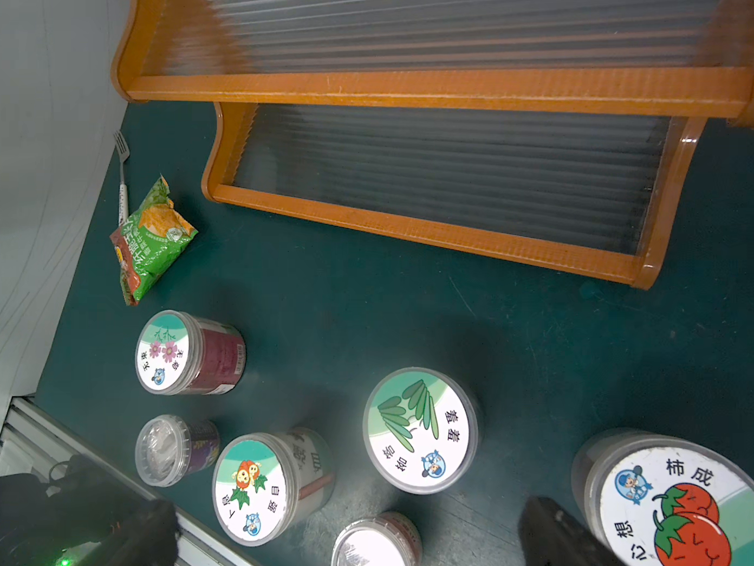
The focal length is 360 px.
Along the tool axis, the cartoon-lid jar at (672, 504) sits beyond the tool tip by 8 cm.
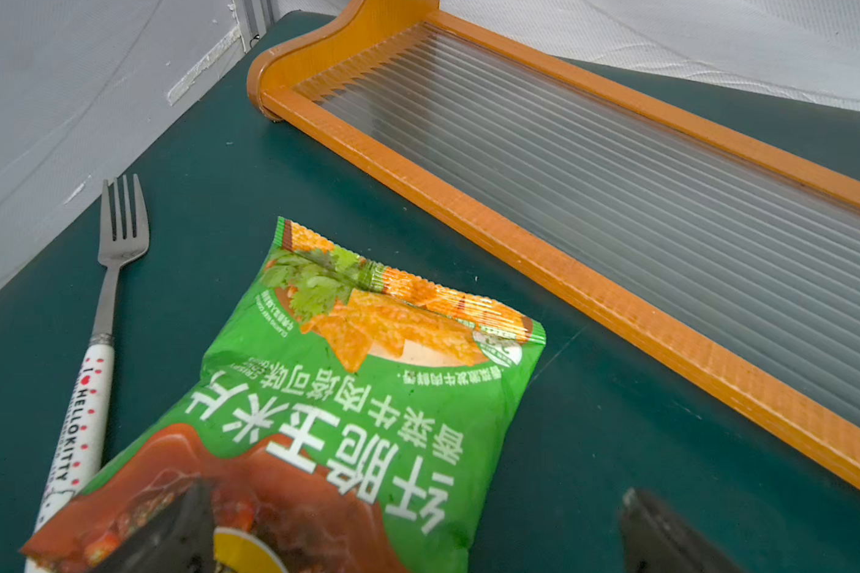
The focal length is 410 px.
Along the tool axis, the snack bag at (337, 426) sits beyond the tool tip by 3 cm.
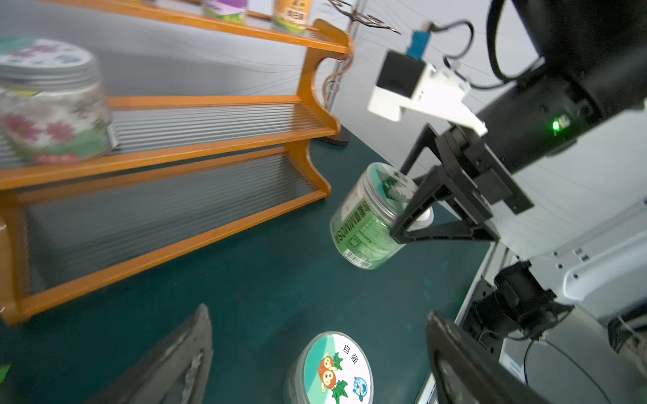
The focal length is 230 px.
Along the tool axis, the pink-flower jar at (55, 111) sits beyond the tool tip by 15 cm.
